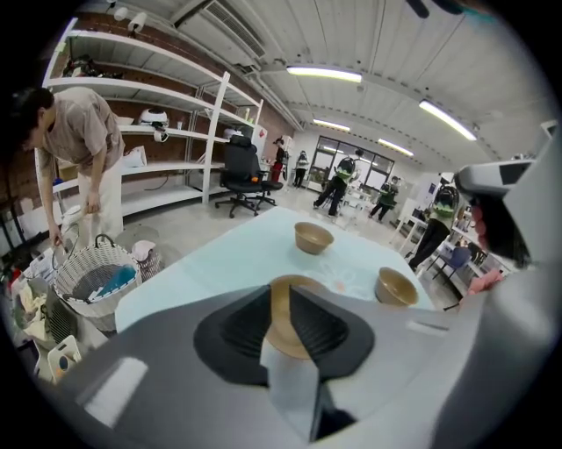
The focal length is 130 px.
Of the two, pixel [212, 127] and pixel [269, 213], which one is farther back?
pixel [212, 127]
Say the depth of pixel [359, 114]. (Unit: metres)
2.72 meters
what's the real distance pixel [212, 127] to pixel [162, 242]
(Unit: metres)
1.53 meters
